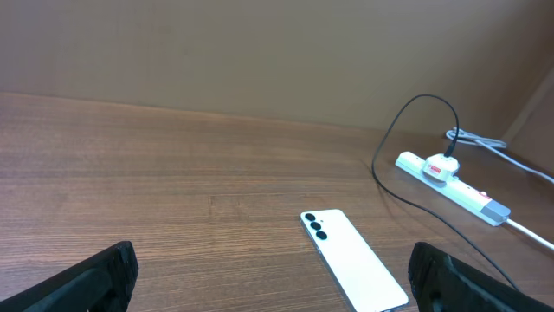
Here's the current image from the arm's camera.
Question: What left/right and up/down correction puts the phone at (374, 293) dead ahead of the jaws? (Unit: mm)
Answer: Right 103 millimetres and down 187 millimetres

Question: Along the gripper's pointing direction, how far is the fingertip plane from the phone? (Unit: mm)
Answer: 131 millimetres

